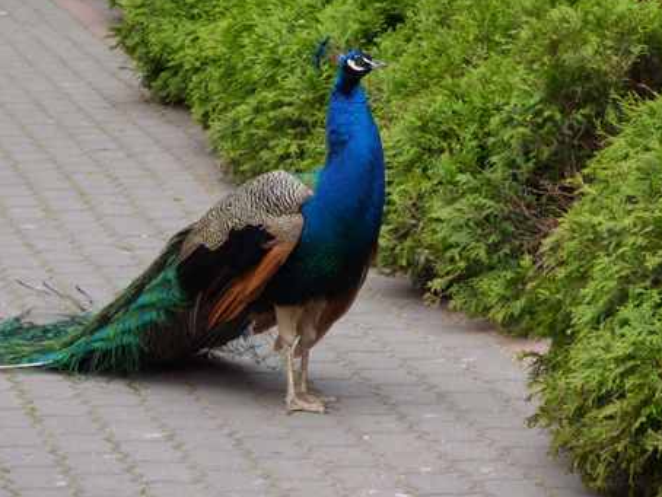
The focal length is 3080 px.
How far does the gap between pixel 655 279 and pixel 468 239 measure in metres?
3.56

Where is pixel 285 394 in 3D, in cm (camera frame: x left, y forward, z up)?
(18, 1200, -57)

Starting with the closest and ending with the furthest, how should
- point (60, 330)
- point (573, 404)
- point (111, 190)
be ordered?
point (573, 404), point (60, 330), point (111, 190)

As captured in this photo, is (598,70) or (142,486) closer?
(142,486)

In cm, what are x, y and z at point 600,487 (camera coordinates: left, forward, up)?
(-86, 983, -76)

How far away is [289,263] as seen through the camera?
11.0m

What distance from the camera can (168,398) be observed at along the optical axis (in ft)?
38.8

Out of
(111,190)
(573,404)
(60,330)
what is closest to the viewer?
(573,404)

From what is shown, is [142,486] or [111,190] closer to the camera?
[142,486]

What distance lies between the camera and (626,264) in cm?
990

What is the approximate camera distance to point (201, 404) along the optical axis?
38.6 feet

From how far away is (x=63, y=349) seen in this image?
1217cm

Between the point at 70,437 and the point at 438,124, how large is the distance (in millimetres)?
3562

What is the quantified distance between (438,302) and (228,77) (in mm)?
4074

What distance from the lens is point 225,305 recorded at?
11.2 metres

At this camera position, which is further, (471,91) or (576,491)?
(471,91)

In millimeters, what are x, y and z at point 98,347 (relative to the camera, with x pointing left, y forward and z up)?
(908, 12026, -387)

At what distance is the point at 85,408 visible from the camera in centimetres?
1154

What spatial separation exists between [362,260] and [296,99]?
195 inches

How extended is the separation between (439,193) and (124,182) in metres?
4.10

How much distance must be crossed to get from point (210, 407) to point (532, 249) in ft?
7.25

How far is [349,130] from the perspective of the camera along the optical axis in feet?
36.5

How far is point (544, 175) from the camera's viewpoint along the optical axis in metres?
13.6
